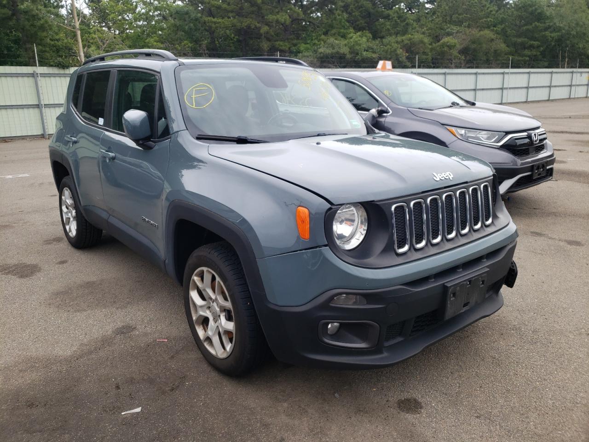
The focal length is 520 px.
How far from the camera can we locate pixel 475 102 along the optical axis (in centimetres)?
775

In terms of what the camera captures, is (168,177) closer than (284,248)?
No

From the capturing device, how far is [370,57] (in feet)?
119

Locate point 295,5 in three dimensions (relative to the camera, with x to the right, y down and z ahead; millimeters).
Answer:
(110, -20654, 49875)

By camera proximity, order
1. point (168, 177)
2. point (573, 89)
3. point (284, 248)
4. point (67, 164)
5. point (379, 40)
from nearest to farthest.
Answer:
point (284, 248) → point (168, 177) → point (67, 164) → point (573, 89) → point (379, 40)

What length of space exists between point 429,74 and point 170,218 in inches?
1033

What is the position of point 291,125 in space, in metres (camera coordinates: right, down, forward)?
(-0.02, -0.66, 3.59)

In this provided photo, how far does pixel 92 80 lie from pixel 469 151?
4.07 metres

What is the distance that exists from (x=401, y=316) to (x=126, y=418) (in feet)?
4.91

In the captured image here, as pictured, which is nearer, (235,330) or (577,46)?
(235,330)

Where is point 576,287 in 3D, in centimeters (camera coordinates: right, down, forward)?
(225, 53, 416)

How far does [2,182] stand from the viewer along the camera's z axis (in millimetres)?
9172

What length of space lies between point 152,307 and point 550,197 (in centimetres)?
576

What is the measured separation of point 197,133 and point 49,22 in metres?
31.7

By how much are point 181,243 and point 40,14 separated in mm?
31492

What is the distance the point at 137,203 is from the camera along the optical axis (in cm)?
362

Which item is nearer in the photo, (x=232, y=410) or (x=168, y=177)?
(x=232, y=410)

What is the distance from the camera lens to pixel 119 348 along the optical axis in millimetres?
3379

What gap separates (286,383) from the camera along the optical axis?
2953 millimetres

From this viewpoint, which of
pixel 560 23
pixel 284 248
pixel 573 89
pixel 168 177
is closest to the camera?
pixel 284 248

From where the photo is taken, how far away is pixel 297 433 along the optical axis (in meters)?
2.54

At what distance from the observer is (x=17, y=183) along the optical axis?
9070 mm

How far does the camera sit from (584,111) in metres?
24.1
